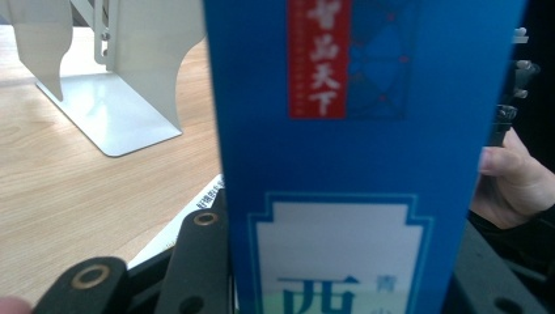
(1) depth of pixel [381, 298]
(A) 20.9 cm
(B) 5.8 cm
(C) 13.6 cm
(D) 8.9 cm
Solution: B
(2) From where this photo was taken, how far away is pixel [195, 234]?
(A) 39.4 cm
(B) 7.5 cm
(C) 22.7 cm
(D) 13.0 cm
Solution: B
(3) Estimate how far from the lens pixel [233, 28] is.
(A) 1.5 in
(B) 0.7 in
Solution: A
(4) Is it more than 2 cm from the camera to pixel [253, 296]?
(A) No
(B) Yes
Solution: B
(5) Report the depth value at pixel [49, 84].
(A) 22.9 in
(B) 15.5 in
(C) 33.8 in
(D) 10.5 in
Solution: D
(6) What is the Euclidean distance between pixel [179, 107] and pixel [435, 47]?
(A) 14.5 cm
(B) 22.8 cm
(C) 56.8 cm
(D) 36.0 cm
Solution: D
